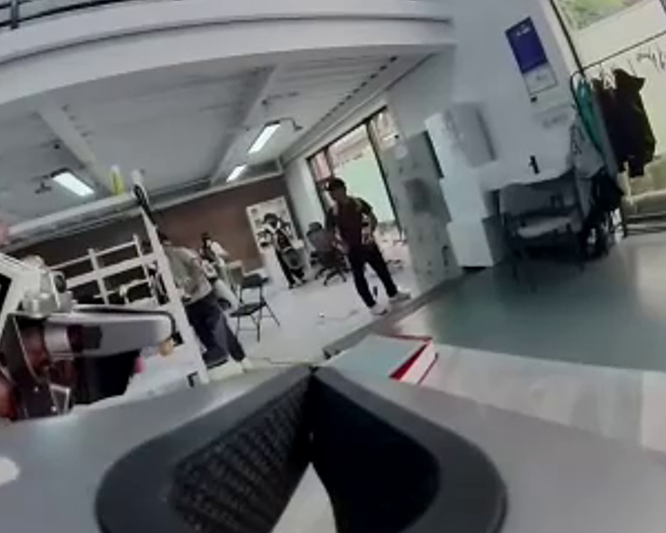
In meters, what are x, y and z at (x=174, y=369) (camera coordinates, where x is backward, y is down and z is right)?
(-2.187, 0.741, -1.078)

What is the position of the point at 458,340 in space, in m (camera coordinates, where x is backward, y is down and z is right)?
(-2.255, 0.522, 0.851)

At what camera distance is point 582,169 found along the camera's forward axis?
234.9 cm

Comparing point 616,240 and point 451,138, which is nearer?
point 616,240

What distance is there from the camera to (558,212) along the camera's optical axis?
2.502 metres

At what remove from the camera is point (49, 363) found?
227 mm

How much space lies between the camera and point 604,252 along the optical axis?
2.429m

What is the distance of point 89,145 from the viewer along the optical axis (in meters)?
2.982

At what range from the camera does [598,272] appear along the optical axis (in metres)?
2.210

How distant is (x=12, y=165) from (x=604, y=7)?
593.0 cm

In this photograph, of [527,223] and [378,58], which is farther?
[378,58]

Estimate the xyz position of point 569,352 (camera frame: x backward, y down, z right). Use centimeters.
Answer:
(-160.4, 49.2, 124.4)

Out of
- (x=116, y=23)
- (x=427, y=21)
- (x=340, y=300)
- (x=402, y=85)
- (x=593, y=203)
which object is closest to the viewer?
(x=116, y=23)

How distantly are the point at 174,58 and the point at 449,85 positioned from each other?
2832 mm

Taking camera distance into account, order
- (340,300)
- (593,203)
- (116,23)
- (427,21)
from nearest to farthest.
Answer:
(116,23)
(593,203)
(427,21)
(340,300)

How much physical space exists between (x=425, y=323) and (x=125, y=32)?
10.090 feet

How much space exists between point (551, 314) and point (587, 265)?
764 millimetres

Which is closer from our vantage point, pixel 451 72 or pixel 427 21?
pixel 427 21

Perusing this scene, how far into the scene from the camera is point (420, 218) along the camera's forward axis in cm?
386.3

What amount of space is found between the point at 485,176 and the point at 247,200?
3632 millimetres

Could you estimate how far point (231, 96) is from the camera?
3.237 metres

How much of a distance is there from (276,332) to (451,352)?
369.2 centimetres

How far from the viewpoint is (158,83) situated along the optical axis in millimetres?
2424
